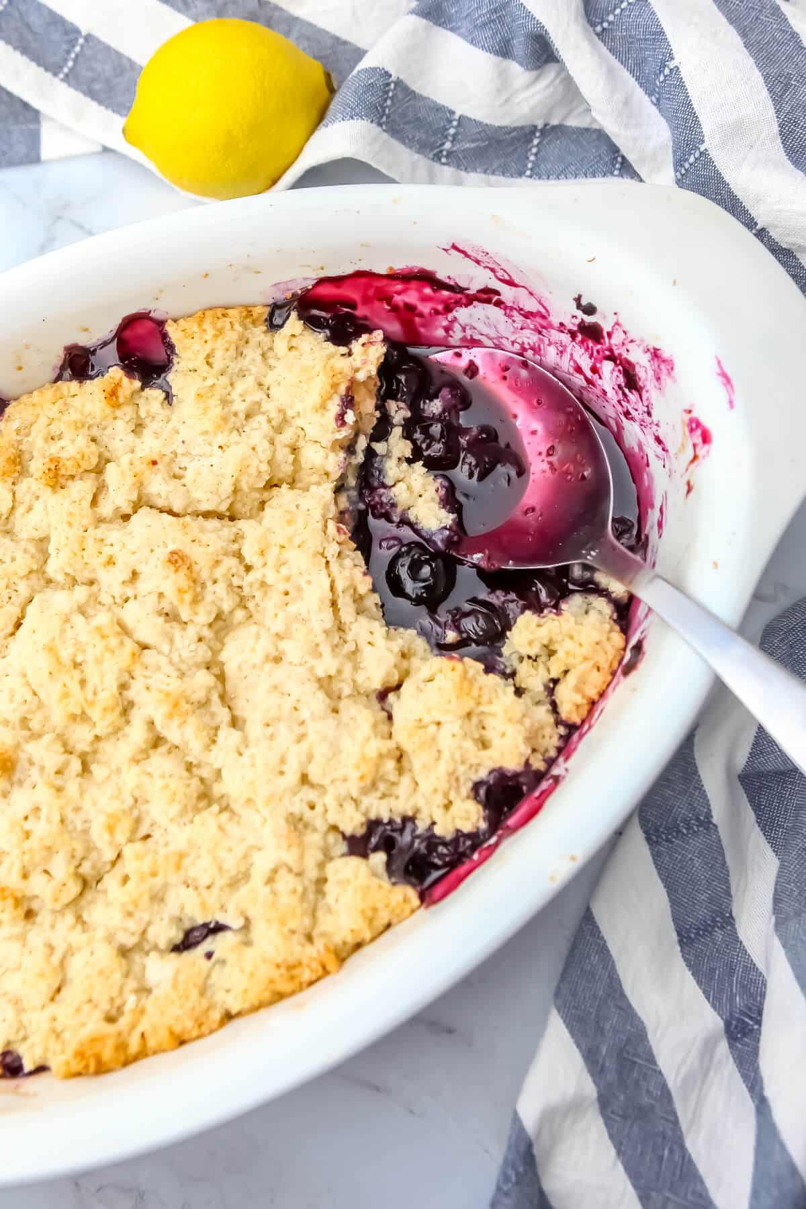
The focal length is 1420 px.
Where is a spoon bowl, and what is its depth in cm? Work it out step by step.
Pixel: (553, 468)
Edges: (516, 354), (559, 565)
Size in the image = √((559 - 516)² + (565 - 354)²) = 215 px
Actual size ≈ 6.9 cm
Distance from the camera = focal length · actual size / size in the image = 1420 · 6.9 / 215 = 45.6 cm
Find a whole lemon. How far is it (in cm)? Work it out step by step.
Pixel: (228, 108)
Edges: (128, 142), (326, 74)
Size in the image = √((326 - 128)² + (142 - 74)²) = 209 px
Actual size ≈ 7.1 cm
Distance from the camera = focal length · actual size / size in the image = 1420 · 7.1 / 209 = 48.2 cm
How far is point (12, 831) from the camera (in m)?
0.417
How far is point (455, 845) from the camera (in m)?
0.421
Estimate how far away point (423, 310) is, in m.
0.467
